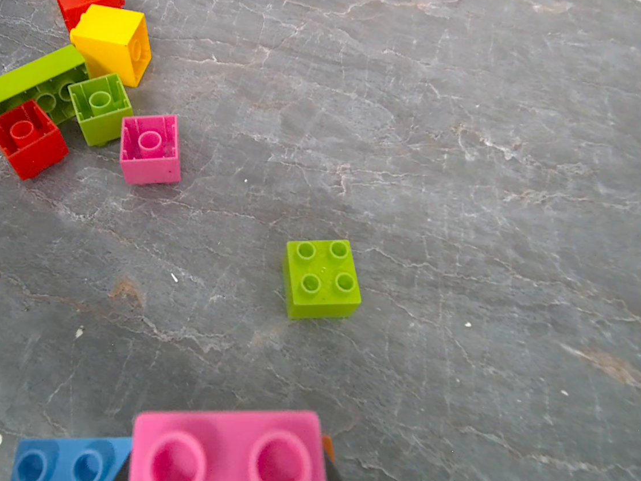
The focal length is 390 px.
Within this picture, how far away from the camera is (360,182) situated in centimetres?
24.7

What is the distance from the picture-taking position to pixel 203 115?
24.7 cm

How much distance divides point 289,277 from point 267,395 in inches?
2.05

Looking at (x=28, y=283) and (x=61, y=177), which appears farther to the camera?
(x=61, y=177)

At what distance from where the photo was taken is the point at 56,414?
14.8 centimetres

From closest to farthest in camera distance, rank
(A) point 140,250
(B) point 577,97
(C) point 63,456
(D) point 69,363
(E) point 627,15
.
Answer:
(C) point 63,456 < (D) point 69,363 < (A) point 140,250 < (B) point 577,97 < (E) point 627,15

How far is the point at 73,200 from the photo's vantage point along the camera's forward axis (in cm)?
19.7

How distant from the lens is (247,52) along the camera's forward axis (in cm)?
28.4

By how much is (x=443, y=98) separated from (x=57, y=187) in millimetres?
263

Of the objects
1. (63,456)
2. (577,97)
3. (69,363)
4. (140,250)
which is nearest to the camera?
(63,456)

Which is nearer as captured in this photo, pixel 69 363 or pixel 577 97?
pixel 69 363

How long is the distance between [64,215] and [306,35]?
0.219m

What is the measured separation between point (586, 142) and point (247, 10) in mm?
253

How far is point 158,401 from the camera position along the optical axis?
162 millimetres

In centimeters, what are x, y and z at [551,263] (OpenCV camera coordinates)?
(12.0, 1.2, 24.8)

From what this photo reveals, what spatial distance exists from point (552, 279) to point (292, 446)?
0.718 ft

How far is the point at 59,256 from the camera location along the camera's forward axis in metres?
0.180

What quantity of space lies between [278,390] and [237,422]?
12.2 centimetres

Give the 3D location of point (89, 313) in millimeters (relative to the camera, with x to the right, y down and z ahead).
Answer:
(-115, 34, 171)

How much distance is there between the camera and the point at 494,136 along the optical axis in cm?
28.8

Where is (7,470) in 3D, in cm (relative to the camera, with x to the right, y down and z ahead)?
(-13.0, 9.1, 13.4)

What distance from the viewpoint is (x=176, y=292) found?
18.7 centimetres

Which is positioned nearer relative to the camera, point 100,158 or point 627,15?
point 100,158
